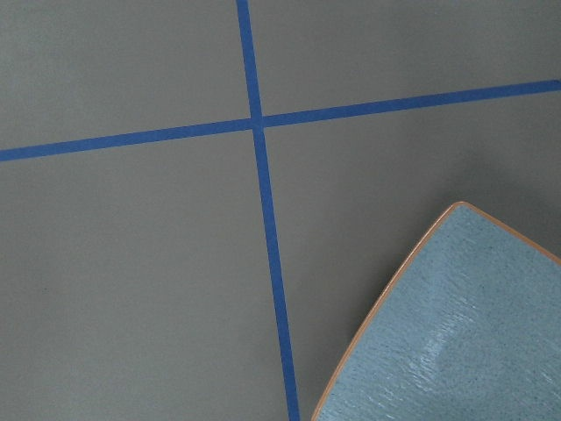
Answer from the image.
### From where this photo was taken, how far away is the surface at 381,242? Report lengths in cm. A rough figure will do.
Around 37 centimetres.

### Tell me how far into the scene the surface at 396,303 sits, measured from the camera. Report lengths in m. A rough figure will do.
Around 0.31 metres.

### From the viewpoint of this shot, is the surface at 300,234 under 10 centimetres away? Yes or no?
No

